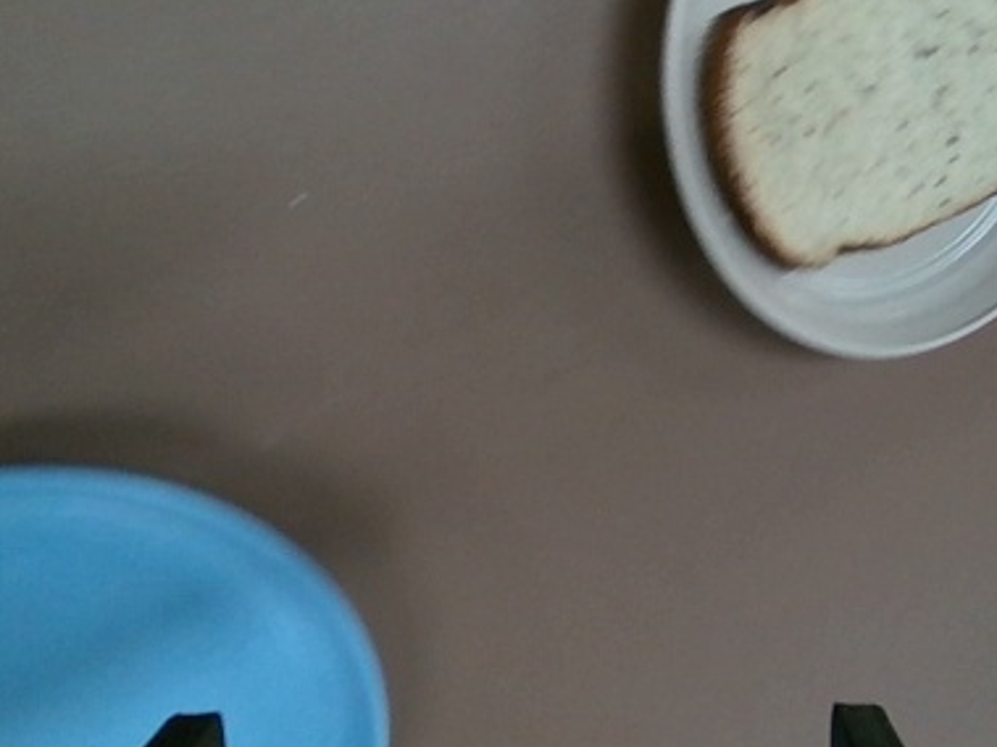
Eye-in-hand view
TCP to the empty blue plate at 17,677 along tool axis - 11 cm
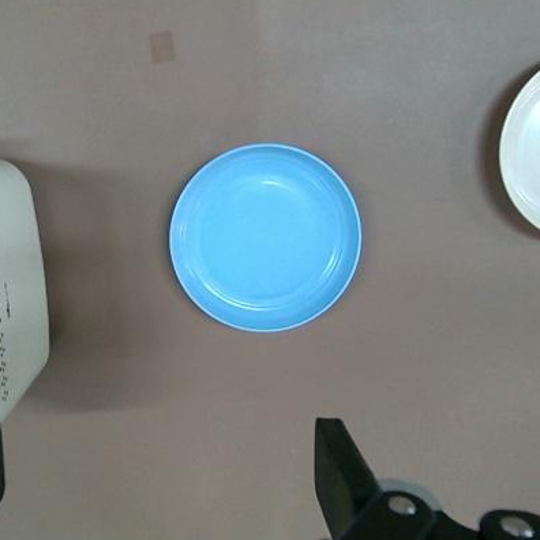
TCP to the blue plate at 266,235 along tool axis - 41 cm
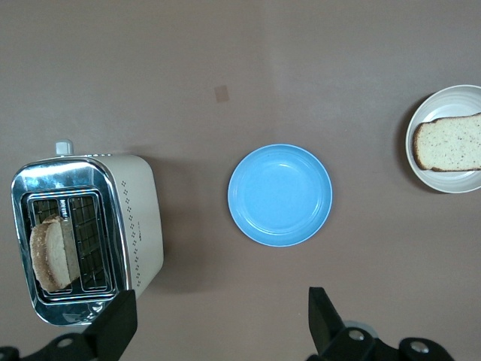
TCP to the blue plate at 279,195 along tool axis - 41 cm
